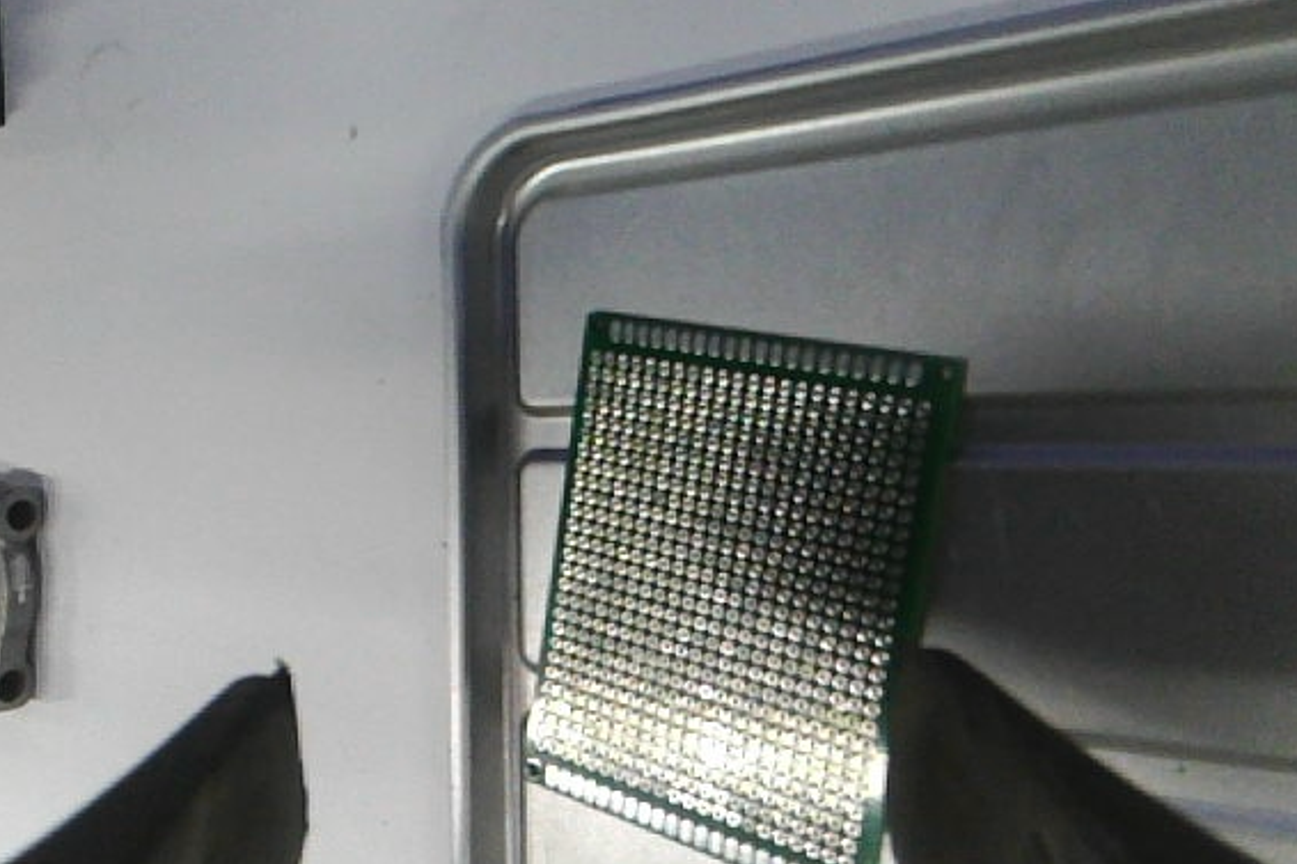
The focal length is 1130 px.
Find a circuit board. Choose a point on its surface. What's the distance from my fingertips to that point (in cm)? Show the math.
Where the fingertips would meet: at (599, 748), depth ≈ 11.7 cm
Circuit board: at (752, 493), depth ≈ 17.0 cm
Forward = object depth - fingertip depth = 17.0 - 11.7 = 5.3 cm
Right of the fingertips ≈ 2.4 cm
Down from the fingertips ≈ -2.4 cm
Distance = sqrt(forward^2 + right^2 + down^2) = sqrt(5.3^2 + 2.4^2 + (-2.4)^2) = 6.3 cm
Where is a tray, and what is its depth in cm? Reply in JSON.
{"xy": [1059, 195], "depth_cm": 14.8}
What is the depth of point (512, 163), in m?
0.188
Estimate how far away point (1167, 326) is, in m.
0.141
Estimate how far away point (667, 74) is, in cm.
18.0
